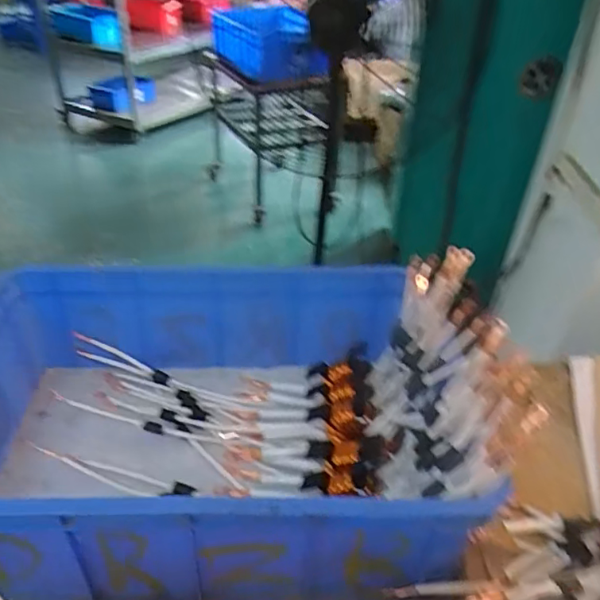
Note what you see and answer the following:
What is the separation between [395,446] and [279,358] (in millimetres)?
280

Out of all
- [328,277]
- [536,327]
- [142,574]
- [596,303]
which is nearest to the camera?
[142,574]

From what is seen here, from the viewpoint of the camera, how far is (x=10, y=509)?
45.9cm

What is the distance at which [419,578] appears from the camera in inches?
22.32

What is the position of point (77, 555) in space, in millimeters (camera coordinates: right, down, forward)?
(-224, 258, 523)

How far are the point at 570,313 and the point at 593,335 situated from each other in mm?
74

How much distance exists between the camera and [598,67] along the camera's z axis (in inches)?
64.02

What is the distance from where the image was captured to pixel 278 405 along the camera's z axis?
2.660ft

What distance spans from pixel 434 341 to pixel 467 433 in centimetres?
16.1

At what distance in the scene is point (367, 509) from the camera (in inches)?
19.05

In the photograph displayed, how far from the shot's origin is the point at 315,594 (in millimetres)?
573

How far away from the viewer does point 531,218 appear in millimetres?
1657

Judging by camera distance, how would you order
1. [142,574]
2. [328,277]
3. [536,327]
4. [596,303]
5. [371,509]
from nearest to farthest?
1. [371,509]
2. [142,574]
3. [328,277]
4. [596,303]
5. [536,327]

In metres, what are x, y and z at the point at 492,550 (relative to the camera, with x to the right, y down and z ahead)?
(0.205, 0.268, 0.580)

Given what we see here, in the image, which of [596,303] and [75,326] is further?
[596,303]

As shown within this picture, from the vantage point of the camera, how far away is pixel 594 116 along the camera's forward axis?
5.572ft

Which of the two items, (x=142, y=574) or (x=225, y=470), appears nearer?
(x=142, y=574)

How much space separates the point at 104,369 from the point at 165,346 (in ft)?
0.34

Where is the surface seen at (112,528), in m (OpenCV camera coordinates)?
(-0.175, 0.213, 0.489)

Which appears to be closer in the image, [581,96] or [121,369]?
[121,369]

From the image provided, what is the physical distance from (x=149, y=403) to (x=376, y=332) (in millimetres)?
370

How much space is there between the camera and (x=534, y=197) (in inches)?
65.34

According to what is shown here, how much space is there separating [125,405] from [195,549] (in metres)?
0.35
